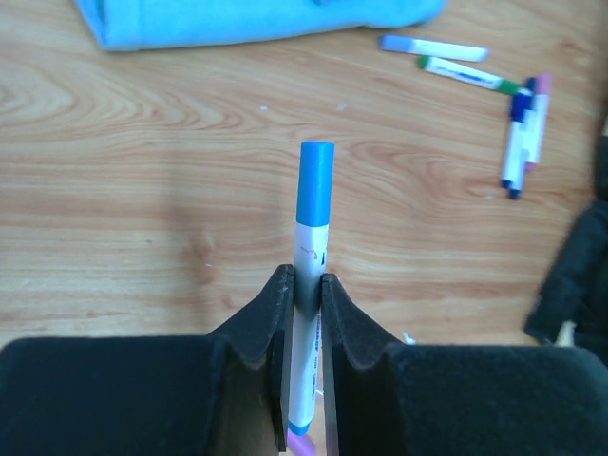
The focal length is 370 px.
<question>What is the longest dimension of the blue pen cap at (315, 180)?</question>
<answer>3.0cm end to end.</answer>
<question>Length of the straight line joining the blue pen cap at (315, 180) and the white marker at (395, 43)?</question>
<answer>Best guess: 24.6cm.</answer>
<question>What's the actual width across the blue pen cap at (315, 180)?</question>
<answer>Approximately 1.2cm.</answer>
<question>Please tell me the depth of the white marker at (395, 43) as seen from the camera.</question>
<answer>About 31.9cm from the camera.</answer>
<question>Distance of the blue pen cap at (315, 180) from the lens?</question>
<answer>Close to 13.3cm.</answer>
